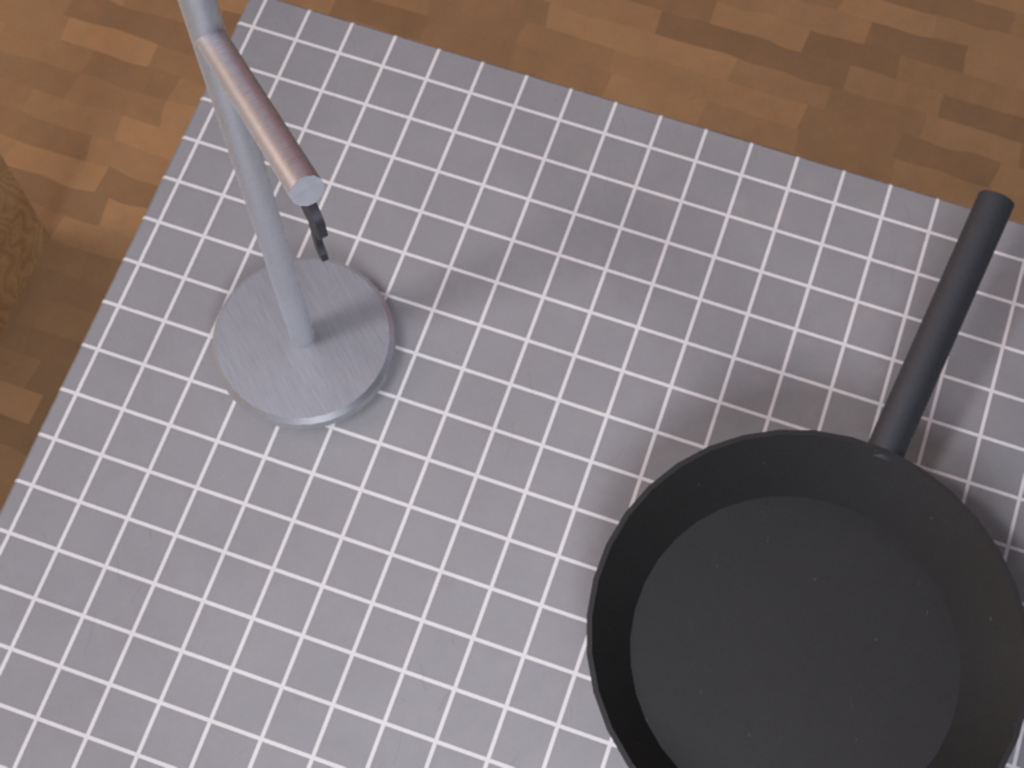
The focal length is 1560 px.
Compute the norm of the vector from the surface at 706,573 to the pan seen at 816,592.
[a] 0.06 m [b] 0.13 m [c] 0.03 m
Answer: [a] 0.06 m
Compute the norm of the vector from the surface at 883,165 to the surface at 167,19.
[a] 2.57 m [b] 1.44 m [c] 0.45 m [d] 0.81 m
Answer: [d] 0.81 m
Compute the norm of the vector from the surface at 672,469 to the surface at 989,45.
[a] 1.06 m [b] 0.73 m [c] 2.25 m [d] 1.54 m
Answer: [a] 1.06 m
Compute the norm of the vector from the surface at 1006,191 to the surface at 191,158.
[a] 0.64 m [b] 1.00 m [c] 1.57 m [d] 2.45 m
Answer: [b] 1.00 m
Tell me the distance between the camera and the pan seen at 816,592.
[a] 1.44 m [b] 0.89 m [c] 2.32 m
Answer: [b] 0.89 m
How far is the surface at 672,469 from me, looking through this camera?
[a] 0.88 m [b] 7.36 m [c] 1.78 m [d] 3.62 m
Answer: [a] 0.88 m
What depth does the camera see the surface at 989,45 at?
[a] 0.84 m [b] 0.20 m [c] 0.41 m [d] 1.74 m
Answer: [d] 1.74 m
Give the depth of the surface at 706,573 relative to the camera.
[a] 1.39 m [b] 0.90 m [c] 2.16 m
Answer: [b] 0.90 m
